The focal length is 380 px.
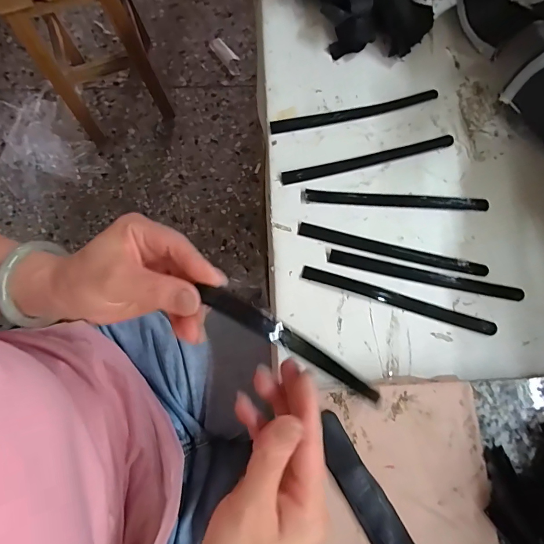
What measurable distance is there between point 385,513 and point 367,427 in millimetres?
59

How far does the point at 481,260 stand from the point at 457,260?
0.074 ft

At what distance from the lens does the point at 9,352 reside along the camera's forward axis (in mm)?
241

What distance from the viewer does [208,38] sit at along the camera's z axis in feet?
4.20

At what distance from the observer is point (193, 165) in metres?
1.18

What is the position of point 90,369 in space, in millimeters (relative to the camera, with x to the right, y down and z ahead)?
(-169, 91, 358)

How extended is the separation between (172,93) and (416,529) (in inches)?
51.75

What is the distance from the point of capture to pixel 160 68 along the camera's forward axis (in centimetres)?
125.6

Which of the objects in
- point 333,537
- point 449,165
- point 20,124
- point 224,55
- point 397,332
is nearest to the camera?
point 333,537

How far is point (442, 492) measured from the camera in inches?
11.36

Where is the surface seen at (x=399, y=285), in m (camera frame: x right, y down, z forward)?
(0.119, 0.012, 0.357)

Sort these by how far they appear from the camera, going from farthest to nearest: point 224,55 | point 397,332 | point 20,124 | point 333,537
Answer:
point 224,55 > point 20,124 > point 397,332 > point 333,537

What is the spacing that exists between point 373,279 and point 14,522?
0.31 metres

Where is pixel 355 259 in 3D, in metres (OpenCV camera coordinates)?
(0.080, -0.012, 0.364)

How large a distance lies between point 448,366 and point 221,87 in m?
1.19

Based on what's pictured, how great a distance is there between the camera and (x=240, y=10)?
1307 mm

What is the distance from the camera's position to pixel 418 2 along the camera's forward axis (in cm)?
44.1

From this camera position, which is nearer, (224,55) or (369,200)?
(369,200)

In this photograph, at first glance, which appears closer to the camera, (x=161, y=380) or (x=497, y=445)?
(x=497, y=445)

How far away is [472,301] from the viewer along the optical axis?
13.89 inches

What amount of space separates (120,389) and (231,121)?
1029mm

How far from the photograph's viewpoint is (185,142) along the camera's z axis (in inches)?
47.20

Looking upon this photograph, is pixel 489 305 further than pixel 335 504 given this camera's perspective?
Yes
